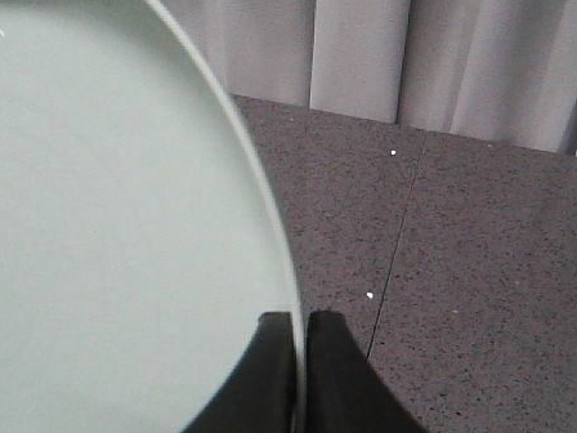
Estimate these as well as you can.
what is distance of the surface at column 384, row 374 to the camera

Roughly 16.0 in.

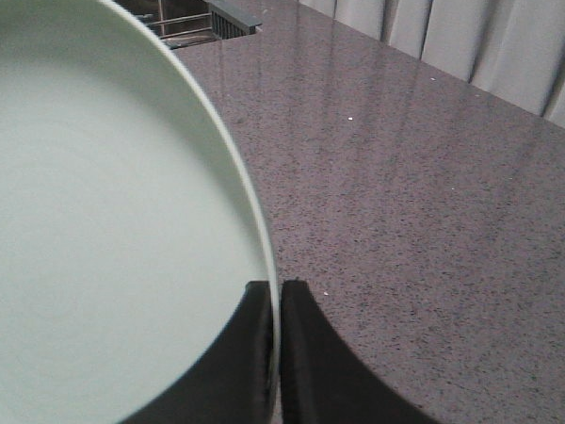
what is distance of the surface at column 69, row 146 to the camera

Roughly 5.8 in.

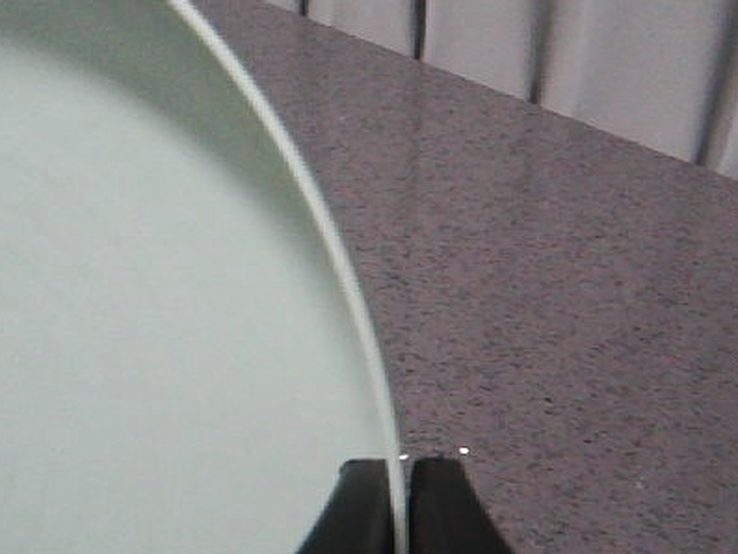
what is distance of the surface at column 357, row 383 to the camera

Roughly 4.9 in.

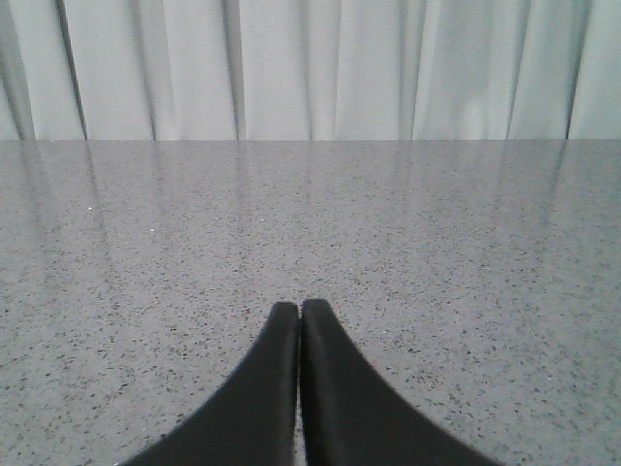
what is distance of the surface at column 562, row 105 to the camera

Roughly 27.9 in.

